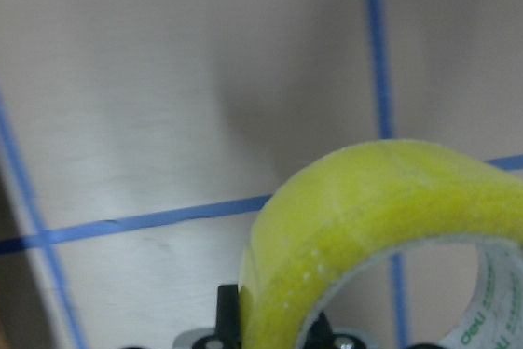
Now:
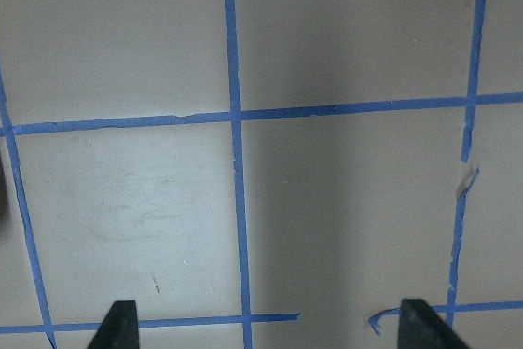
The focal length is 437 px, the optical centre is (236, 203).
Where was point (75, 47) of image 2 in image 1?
[137, 103]
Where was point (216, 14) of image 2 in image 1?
[361, 27]
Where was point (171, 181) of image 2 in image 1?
hidden
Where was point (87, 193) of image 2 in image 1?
[168, 314]
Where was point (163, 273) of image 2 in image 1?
out of view
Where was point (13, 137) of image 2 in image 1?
[51, 247]
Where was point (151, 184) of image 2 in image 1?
hidden
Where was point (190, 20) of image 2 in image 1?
[319, 42]
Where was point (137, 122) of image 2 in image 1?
[239, 206]
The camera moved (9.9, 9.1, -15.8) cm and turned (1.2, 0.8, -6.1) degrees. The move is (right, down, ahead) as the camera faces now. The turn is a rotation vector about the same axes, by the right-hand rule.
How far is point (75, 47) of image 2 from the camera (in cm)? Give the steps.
Same point in image 1: (137, 103)
Lens distortion: small
Corrected for the turn = (137, 103) rotated by (-1.2, -0.8, 6.1) degrees = (142, 102)
Parallax in x = 142 - 75 = 67 px
Pixels from centre = 142 - 236 = -94 px
Depth = (focal length · move right - pixels from centre · move ahead) / parallax = (437 · 9.9 - (-94) · (-15.8)) / 67 = (4326.3 - 1485.2) / 67 = 2841.1 / 67 = 42.4 cm
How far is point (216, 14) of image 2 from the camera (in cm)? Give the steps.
Same point in image 1: (361, 27)
Lens distortion: small
Corrected for the turn = (361, 27) rotated by (-1.2, -0.8, 6.1) degrees = (371, 52)
Parallax in x = 371 - 216 = 155 px
Pixels from centre = 371 - 236 = 135 px
Depth = (focal length · move right - pixels from centre · move ahead) / parallax = (437 · 9.9 - 135 · (-15.8)) / 155 = (4326.3 - (-2133)) / 155 = 6459.3 / 155 = 41.7 cm
